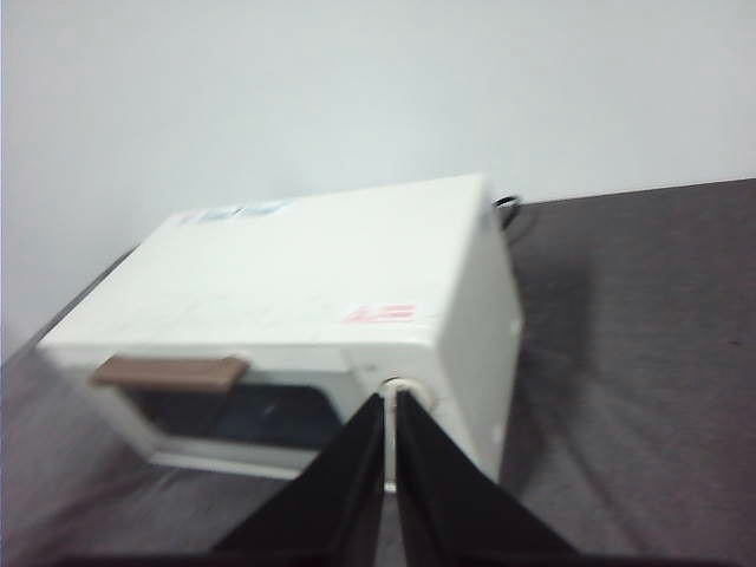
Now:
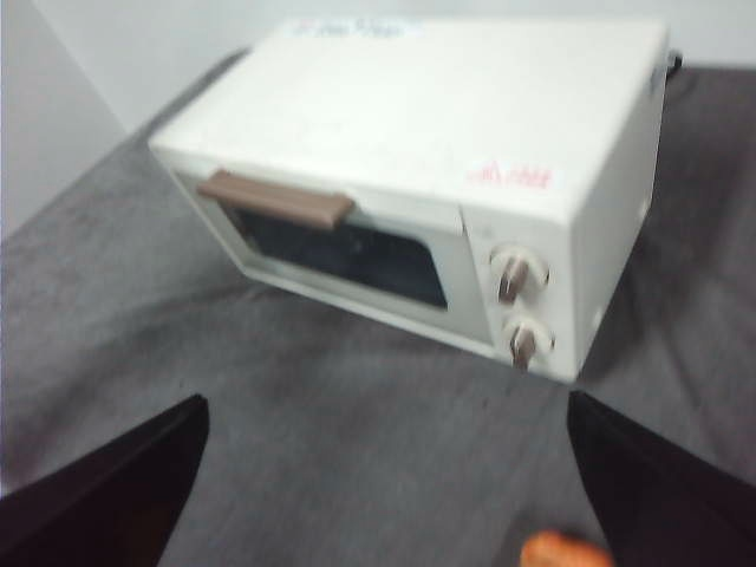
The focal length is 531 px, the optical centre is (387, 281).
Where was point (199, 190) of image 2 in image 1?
[94, 380]
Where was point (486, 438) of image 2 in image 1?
out of view
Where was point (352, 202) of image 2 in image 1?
[245, 362]
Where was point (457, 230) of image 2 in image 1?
[345, 371]
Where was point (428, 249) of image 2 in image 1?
[323, 394]
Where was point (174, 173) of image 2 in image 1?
[67, 368]
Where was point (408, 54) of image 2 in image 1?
[285, 229]
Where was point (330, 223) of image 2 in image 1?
[225, 385]
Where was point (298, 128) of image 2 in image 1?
[189, 304]
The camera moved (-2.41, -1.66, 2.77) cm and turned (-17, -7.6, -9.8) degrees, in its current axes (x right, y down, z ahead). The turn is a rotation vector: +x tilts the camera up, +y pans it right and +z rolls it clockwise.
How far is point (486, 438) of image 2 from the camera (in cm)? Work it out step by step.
Same point in image 1: out of view, so can't triangulate
Depth ~ 42.0 cm
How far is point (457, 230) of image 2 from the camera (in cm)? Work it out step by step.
Same point in image 1: (345, 371)
Lens distortion: small
Corrected for the turn = (345, 371) rotated by (17, 7.6, 9.8) degrees = (415, 210)
Parallax in x = 415 - 457 = -42 px
Pixels from centre = 415 - 387 = 28 px
Depth = (focal length * move right - pixels from centre * move ahead) / parallax = (531 * (-2.41) - 28 * 2.77) / (-42) = (-1279.71 - 77.56) / (-42) = -1357.27 / (-42) = 32.3 cm
